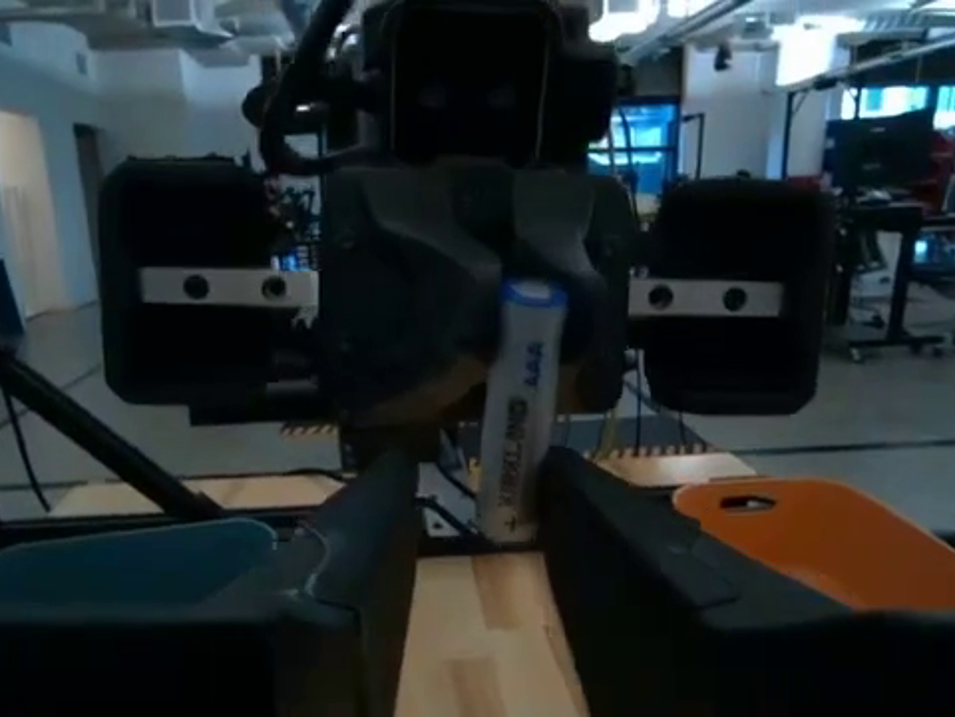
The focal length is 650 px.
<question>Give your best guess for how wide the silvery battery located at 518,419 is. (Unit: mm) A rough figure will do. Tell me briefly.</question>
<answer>Around 10 mm, I'd say.</answer>
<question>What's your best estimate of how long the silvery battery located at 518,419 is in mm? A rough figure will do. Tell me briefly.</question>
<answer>41 mm, roughly.</answer>
